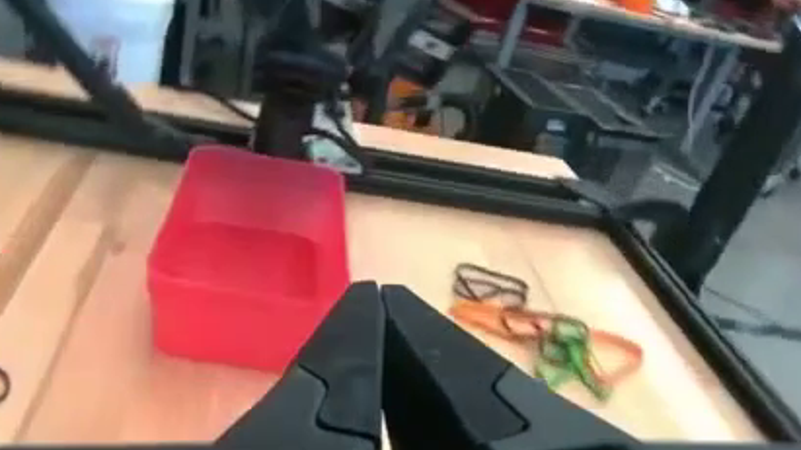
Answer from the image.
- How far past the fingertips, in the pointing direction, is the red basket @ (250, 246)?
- 39.0 cm
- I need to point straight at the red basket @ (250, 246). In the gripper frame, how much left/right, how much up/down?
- left by 6.9 cm, down by 16.5 cm
